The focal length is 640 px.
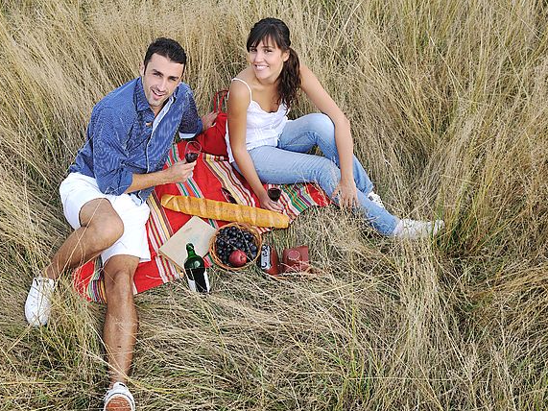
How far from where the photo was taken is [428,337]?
3.27m

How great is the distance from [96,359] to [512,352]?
207cm

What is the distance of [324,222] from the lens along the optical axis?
158 inches

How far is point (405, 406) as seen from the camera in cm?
305

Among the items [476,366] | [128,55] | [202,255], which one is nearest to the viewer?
[476,366]

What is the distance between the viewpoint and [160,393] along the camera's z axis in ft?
10.3

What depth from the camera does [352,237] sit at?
3786 mm

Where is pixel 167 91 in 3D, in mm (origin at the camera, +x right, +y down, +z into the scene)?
(-599, -639, 3592)

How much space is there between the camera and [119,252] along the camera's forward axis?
3.65m

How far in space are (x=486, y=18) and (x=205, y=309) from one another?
9.91 ft

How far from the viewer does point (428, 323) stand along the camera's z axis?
3.35 meters

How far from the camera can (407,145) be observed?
442 cm

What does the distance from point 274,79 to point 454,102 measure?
129 centimetres

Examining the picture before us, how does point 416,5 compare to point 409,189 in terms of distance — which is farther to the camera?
point 416,5

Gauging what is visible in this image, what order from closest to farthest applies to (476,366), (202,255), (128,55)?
1. (476,366)
2. (202,255)
3. (128,55)

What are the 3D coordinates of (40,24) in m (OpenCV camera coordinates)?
(-1.78, -1.38, 4.83)

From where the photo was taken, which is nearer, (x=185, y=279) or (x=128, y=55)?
(x=185, y=279)

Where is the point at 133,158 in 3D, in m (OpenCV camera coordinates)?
(-0.82, -0.27, 3.74)

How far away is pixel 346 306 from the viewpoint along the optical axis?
11.2ft

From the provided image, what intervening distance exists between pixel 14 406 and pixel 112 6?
3.16m

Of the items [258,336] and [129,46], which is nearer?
[258,336]

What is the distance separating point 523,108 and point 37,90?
326 cm

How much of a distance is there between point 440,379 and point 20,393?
202 cm
